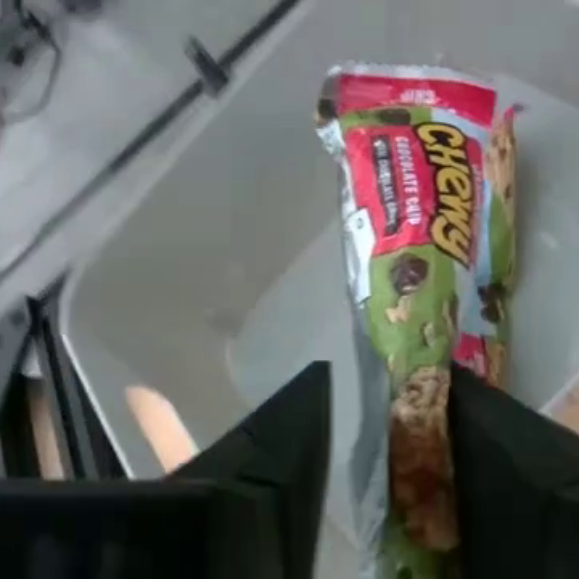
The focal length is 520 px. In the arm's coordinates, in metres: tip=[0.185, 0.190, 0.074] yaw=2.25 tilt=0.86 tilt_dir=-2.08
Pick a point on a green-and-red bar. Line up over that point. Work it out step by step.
Green-and-red bar: pixel (427, 242)
Spot straight below the gripper: (385, 385)
Offset right in the picture ≈ 0.015 m
Offset up in the picture ≈ 0.022 m
Picture right, in the arm's axes = (cos(yaw), sin(yaw)) = (cos(2.25), sin(2.25)) = (-0.628, 0.778)
Picture up, in the arm's axes = (-sin(yaw), cos(yaw)) = (-0.778, -0.628)
Move = offset right · picture right + offset up · picture up = 0.015 · (-0.628, 0.778) + 0.022 · (-0.778, -0.628) = (-0.027, -0.002) m
Goal = tip + move = (0.185, 0.190) + (-0.027, -0.002) = (0.158, 0.188) m
Distance to move = √((-0.027)² + (-0.002)²) = 0.027 m
Lined up already (within 0.02 m)? 0.027 ≥ 0.02, so no
